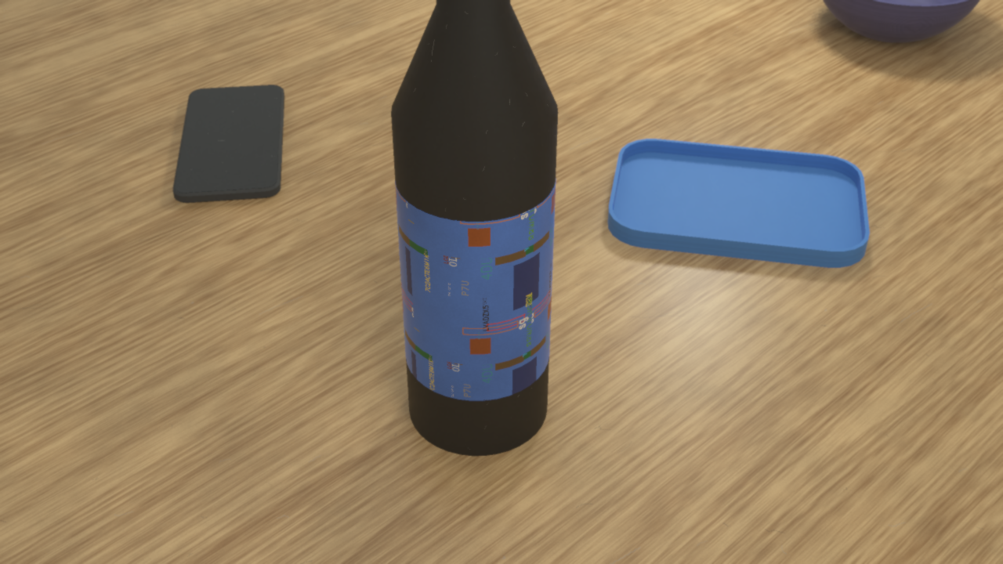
Work out how far the tray seen at (x=740, y=203) is from the camera's viewpoint. In mm, please. Just the number.

815

Compute the depth of the point at (x=85, y=493) in camera coordinates. In mm, please. Just the number.

611

Checking: how far is the phone seen at (x=231, y=144) from my camera right now in mm? Just the number.

863

Please tell me whether the point at (x=220, y=16) or the point at (x=434, y=364) is farther from the camera.

point at (x=220, y=16)

Can you tell how far the point at (x=867, y=24) is from the camera in mm? Just the number.

980

For the point at (x=754, y=240) and the point at (x=904, y=41), which is farther from the camera?

point at (x=904, y=41)

Does the point at (x=156, y=81) sit beyond the 560mm mark from the camera?

Yes

Taking depth into account, what's the distance between the phone seen at (x=231, y=144) and the tray seen at (x=740, y=203) in mm? Just the number.

361

